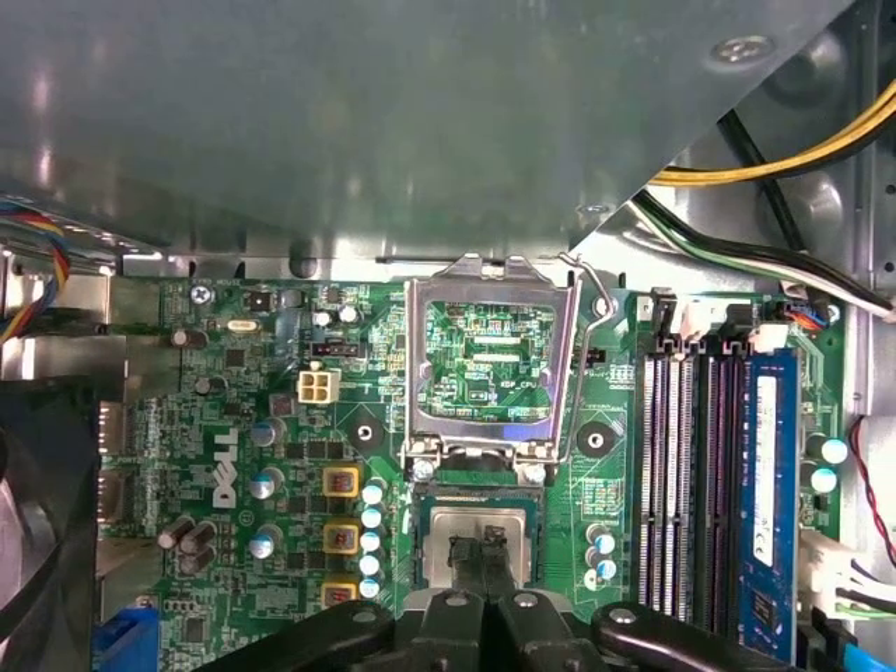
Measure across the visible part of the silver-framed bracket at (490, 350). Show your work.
Physical size ~ 6.4 cm
Edge pixels: (487, 453), (493, 264)
Apparent size = sqrt((493 - 487)**2 + (453 - 264)**2) = 189 px
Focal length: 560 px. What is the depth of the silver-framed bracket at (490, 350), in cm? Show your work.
Depth = focal length * physical size / apparent size = 560 * 6.4 / 189 = 19.0 cm
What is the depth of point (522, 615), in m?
0.102
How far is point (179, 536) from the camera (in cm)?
17.6
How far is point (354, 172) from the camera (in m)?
0.096
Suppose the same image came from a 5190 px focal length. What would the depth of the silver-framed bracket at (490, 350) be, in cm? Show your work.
Depth = focal length * physical size / apparent size = 5190 * 6.4 / 189 = 175.7 cm
